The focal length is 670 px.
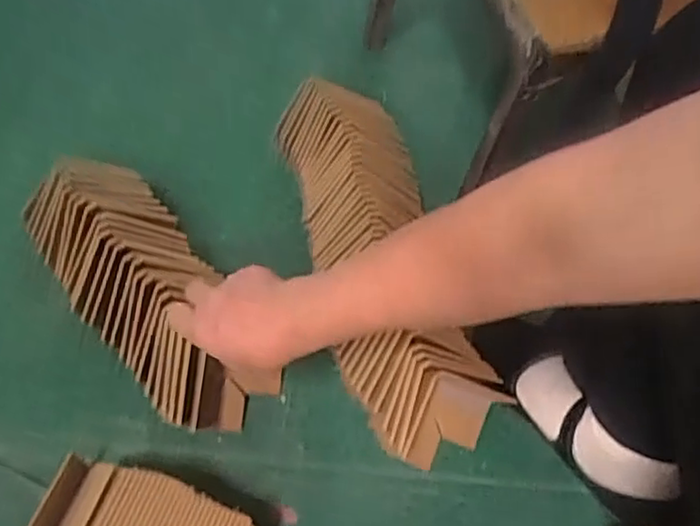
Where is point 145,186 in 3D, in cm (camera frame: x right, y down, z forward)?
(-20.4, -7.6, 66.7)

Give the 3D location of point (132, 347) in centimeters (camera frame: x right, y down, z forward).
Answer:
(-19.1, 7.4, 58.9)

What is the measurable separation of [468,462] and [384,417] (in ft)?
0.36

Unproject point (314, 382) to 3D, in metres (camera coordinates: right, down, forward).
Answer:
(-0.035, 0.117, 0.656)

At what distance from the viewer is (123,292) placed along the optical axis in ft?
1.98

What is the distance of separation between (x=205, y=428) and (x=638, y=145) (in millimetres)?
445

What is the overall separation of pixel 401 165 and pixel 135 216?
0.888ft

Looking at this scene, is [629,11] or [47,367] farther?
[47,367]

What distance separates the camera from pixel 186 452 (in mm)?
603

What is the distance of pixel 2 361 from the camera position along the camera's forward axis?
64.6cm

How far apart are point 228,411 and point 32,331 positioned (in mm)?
218

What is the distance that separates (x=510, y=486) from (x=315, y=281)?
0.29 m

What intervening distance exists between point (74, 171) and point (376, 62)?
37.5 cm

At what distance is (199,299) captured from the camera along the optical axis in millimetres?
534

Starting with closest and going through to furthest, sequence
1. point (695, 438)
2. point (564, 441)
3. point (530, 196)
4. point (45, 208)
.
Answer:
point (530, 196)
point (695, 438)
point (564, 441)
point (45, 208)

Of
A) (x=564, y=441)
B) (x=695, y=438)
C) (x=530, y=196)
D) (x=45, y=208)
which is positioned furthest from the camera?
(x=45, y=208)

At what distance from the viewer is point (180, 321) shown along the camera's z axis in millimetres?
528

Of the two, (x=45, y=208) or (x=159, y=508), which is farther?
(x=45, y=208)

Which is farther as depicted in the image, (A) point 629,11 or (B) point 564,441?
(B) point 564,441

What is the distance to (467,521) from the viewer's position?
0.60m

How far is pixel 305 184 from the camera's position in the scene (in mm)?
664

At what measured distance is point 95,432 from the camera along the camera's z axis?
61.4 cm

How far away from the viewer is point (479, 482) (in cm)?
61.2
